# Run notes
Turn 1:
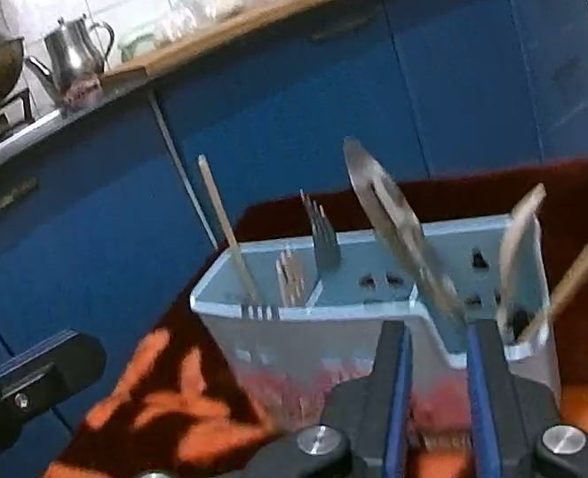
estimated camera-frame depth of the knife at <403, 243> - 28.0 cm.
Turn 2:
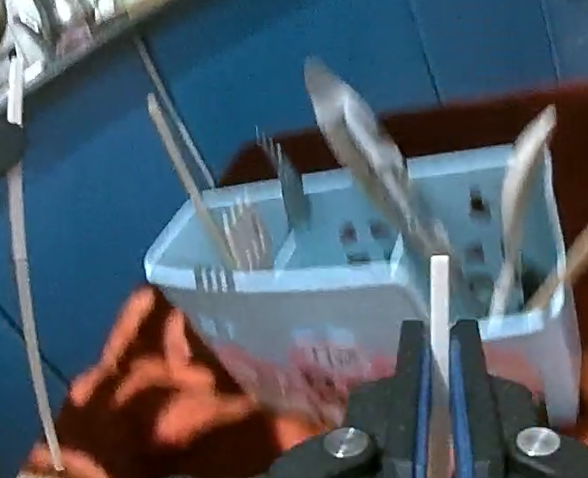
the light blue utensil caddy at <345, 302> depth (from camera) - 20.4 cm.
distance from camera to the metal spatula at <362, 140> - 22.7 cm.
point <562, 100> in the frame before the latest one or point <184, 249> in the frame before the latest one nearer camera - Point <184, 249> in the frame before the latest one.
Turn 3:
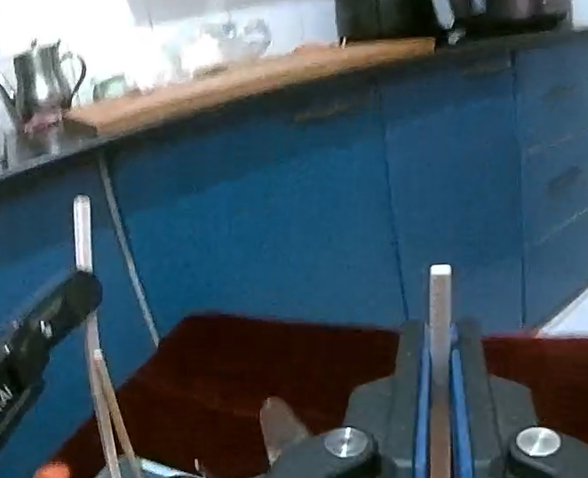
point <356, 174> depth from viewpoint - 90.6 cm.
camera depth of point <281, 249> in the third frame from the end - 33.2 cm.
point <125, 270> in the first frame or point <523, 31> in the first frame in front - Point <125, 270> in the first frame.
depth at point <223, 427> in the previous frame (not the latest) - 31.2 cm.
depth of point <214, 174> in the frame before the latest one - 83.3 cm.
